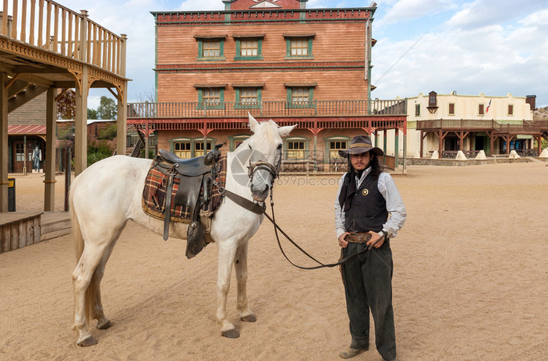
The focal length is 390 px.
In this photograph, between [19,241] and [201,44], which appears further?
[201,44]

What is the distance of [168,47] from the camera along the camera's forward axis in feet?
81.0

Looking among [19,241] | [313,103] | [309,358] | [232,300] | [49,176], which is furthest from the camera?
[313,103]

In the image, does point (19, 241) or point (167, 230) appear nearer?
point (167, 230)

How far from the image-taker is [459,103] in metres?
41.7

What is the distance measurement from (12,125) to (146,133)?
12.8 metres

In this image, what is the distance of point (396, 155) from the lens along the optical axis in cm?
2506

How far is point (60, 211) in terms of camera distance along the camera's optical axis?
10.0 m

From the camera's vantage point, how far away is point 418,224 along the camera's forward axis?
9.05 meters

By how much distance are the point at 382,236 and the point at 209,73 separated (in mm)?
23287

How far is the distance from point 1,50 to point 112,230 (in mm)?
3954

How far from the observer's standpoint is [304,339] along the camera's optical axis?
375 cm

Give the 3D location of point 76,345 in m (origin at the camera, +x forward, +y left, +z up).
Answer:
(3.66, 1.79, -1.49)

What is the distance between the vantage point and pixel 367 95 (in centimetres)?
2356

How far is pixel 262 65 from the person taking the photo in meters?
24.3

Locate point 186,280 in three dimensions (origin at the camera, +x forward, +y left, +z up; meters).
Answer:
(5.55, 1.21, -1.39)

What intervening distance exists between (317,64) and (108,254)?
21.8 m

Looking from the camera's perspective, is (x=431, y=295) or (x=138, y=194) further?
(x=431, y=295)

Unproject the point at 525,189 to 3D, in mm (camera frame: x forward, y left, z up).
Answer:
(14874, -9850, -347)

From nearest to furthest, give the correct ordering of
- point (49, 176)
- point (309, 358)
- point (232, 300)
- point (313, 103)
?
point (309, 358) < point (232, 300) < point (49, 176) < point (313, 103)

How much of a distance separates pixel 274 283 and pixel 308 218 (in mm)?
4852

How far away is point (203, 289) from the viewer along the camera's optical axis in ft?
16.9

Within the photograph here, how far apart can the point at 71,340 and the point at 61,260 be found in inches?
125
